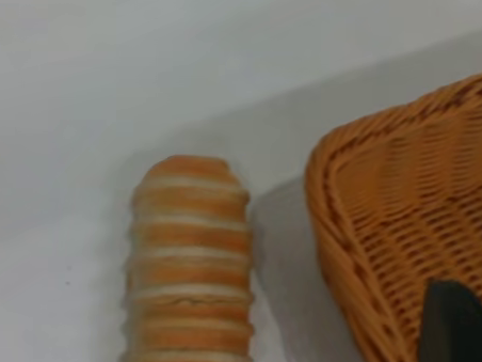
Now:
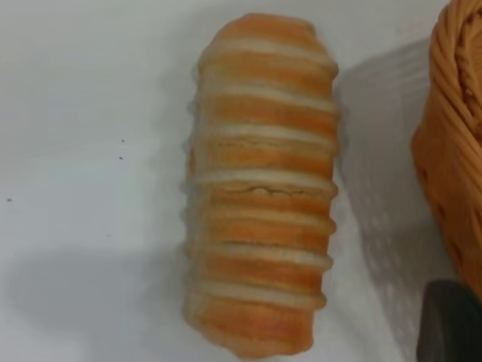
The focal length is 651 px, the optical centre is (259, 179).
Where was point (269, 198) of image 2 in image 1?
[192, 307]
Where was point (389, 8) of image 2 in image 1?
[294, 142]
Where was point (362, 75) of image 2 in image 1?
[274, 198]
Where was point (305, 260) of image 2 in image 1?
[226, 360]
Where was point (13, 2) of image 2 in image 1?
out of view
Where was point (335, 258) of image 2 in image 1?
[257, 359]
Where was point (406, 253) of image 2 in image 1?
[321, 350]
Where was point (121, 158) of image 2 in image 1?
[68, 283]
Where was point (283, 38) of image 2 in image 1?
[200, 175]
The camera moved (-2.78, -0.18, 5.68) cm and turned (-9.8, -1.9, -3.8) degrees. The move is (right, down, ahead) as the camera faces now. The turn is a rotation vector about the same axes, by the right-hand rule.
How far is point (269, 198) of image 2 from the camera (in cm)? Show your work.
In image 1: (192, 307)
Lens distortion: small
With the camera's turn undone = (192, 307) rotated by (9.8, 1.9, 3.8) degrees = (210, 190)
Parallax in x = 210 - 269 = -59 px
Pixels from centre = 210 - 259 = -49 px
Depth = (focal length × move right - pixels from centre × move ahead) / parallax = (651 × (-2.78) - (-49) × 5.68) / (-59) = (-1809.78 - (-278.32)) / (-59) = -1531.46 / (-59) = 26.0 cm
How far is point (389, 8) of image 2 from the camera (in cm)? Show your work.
In image 1: (294, 142)
Lens distortion: small
With the camera's turn undone = (294, 142) rotated by (9.8, 1.9, 3.8) degrees = (323, 31)
Parallax in x = 323 - 389 = -66 px
Pixels from centre = 323 - 259 = 64 px
Depth = (focal length × move right - pixels from centre × move ahead) / parallax = (651 × (-2.78) - 64 × 5.68) / (-66) = (-1809.78 - 363.52) / (-66) = -2173.3 / (-66) = 32.9 cm
